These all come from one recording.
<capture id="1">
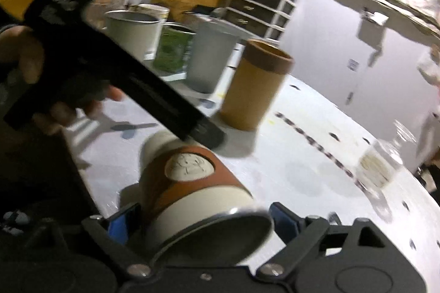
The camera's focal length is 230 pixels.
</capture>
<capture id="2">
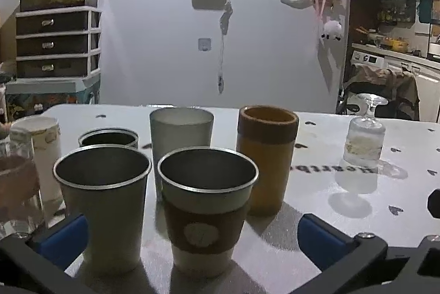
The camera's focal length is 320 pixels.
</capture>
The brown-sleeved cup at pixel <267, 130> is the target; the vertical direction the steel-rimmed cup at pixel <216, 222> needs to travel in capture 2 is up.
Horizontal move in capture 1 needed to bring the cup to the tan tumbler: right.
